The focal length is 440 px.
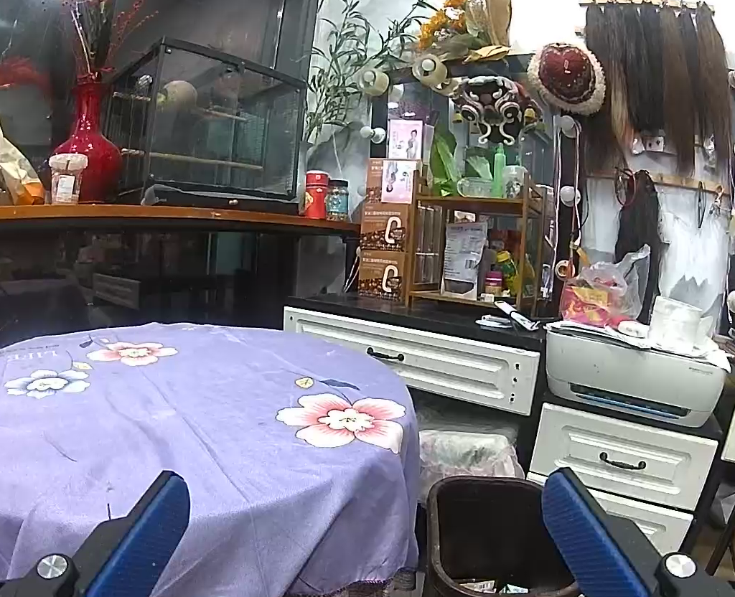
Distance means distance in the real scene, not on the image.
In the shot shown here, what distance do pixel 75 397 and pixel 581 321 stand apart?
967 mm

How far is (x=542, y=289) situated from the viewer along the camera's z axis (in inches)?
47.79

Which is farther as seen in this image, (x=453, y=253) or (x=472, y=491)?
(x=453, y=253)

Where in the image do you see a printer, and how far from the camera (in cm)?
[631, 379], 76.2 cm

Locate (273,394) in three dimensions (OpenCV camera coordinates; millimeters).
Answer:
(-124, 125, 561)

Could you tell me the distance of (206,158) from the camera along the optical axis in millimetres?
1369

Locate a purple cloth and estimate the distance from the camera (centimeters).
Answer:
(193,429), 42.5 centimeters

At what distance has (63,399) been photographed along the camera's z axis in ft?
1.487

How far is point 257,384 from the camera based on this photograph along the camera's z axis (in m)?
0.593

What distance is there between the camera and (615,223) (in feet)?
3.737

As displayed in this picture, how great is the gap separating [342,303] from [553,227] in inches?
25.70

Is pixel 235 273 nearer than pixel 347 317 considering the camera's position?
No

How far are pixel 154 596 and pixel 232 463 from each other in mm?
145

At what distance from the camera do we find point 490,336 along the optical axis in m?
0.989

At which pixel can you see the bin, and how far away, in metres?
[491, 572], 0.674 metres

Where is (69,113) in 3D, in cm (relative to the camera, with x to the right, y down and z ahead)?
(-96.7, -64.0, 111.6)

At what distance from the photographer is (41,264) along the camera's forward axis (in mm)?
1617

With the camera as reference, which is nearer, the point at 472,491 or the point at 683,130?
the point at 472,491

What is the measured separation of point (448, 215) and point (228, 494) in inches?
45.47

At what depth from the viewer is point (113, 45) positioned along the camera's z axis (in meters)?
1.005
